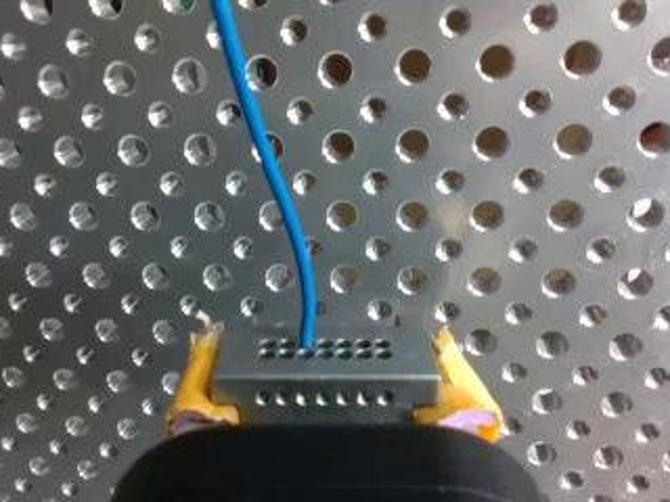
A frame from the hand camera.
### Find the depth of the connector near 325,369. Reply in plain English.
That's 0.115 m.

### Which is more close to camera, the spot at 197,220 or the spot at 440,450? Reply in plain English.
The spot at 440,450 is closest.

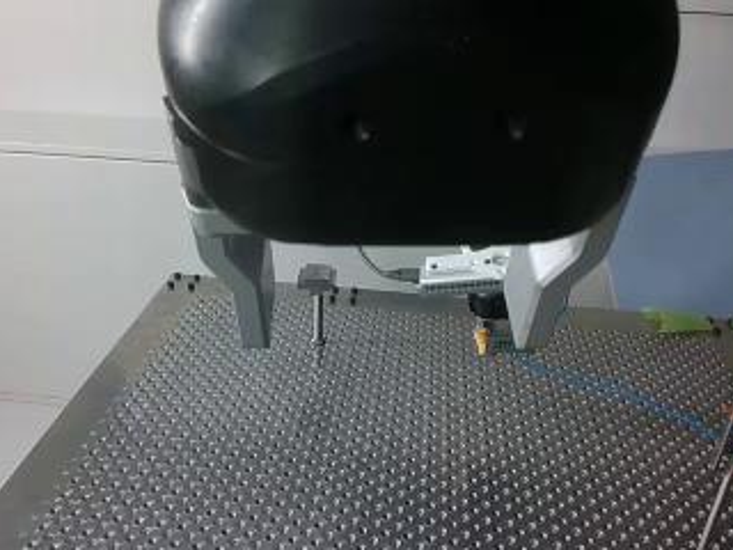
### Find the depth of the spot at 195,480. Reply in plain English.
That's 0.665 m.

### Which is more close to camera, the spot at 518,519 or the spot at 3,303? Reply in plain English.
The spot at 518,519 is closest.

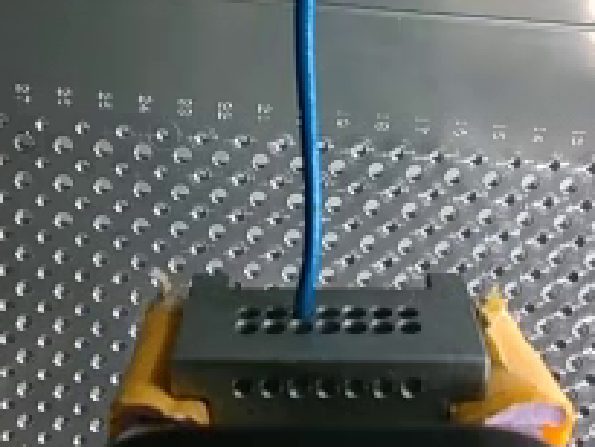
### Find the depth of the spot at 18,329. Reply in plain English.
That's 0.478 m.

